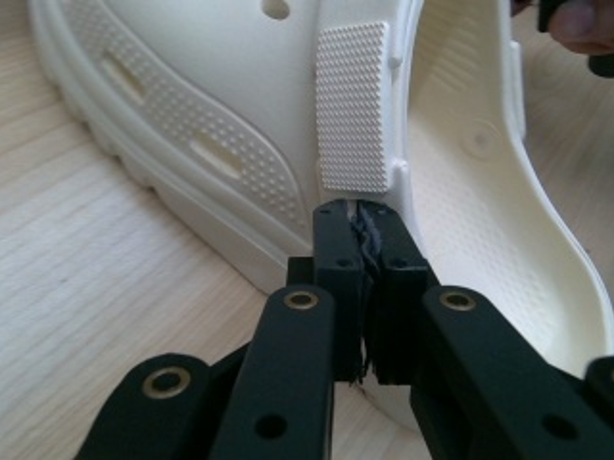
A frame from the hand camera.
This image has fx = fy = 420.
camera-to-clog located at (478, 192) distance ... 19 centimeters
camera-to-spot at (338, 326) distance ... 8 centimeters
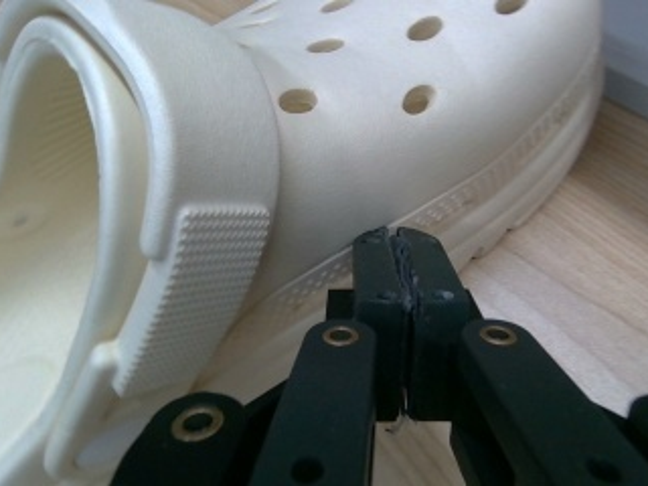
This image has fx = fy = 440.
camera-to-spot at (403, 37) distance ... 11 centimeters
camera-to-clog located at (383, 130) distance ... 9 centimeters
